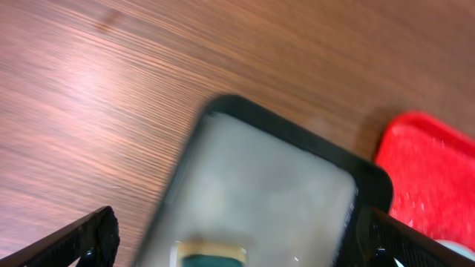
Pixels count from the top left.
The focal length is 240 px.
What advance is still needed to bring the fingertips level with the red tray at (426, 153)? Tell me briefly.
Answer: 169 millimeters ahead.
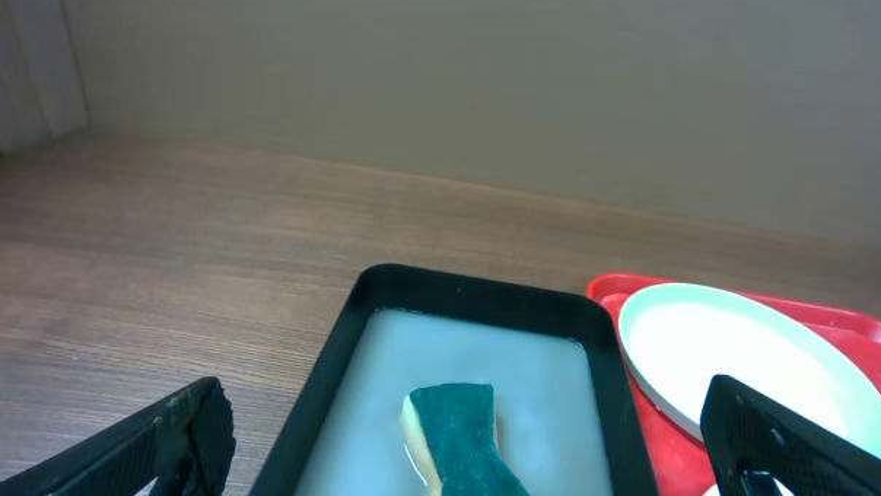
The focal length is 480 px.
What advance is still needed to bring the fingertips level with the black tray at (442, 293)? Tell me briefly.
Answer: 238 millimeters ahead.
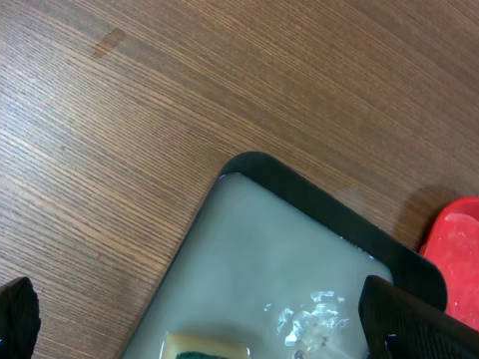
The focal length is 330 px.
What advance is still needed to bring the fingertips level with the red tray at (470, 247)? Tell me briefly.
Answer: 158 millimeters ahead.
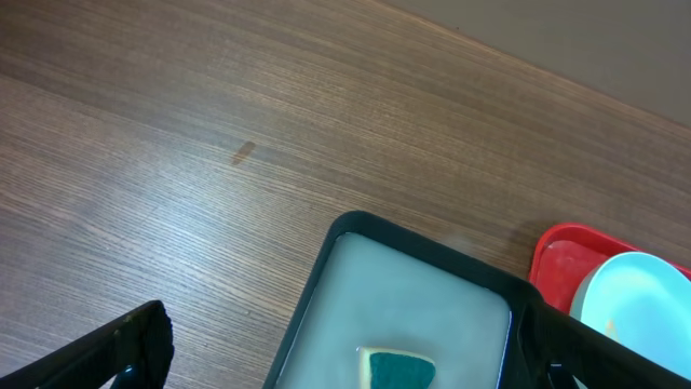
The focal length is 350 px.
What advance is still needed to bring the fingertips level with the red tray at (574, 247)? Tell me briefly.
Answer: 216 millimeters ahead.
